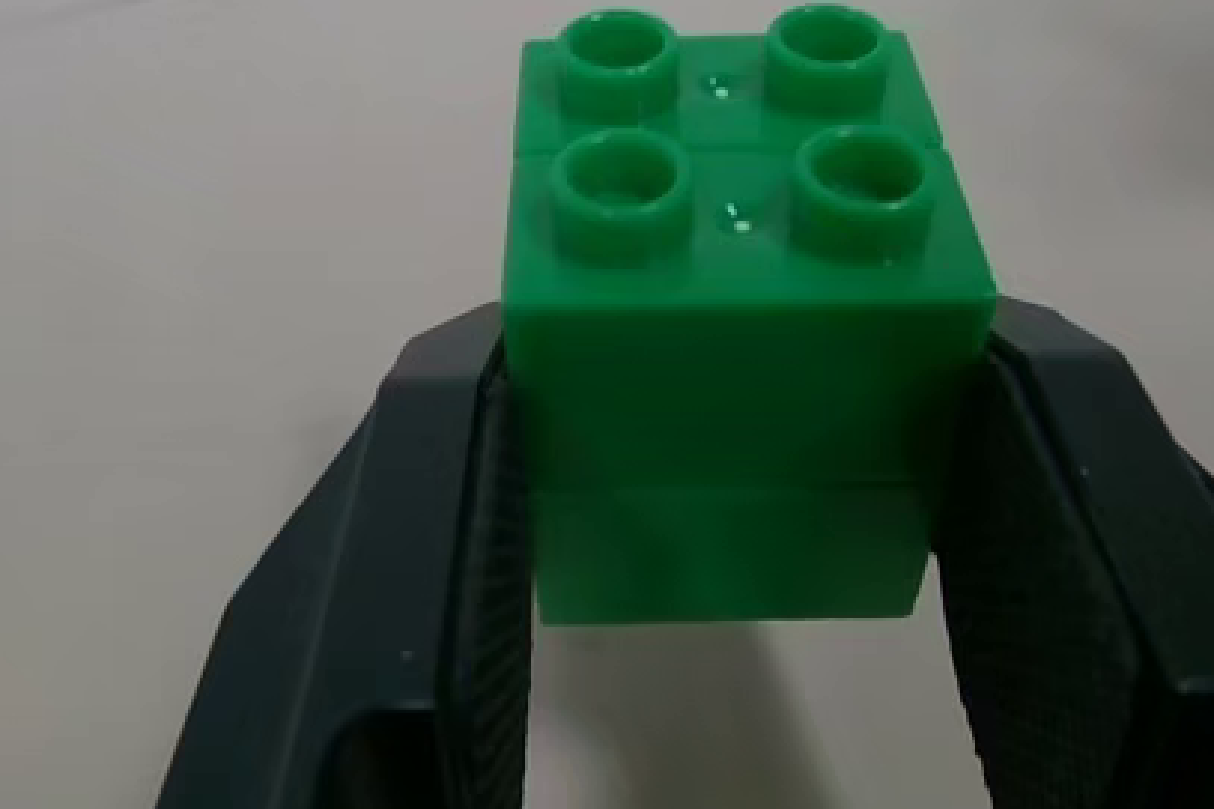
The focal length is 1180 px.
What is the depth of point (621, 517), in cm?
9.2
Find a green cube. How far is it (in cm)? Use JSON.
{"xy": [750, 282], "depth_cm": 7.7}
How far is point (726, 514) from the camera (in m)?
0.091
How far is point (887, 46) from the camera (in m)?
0.092
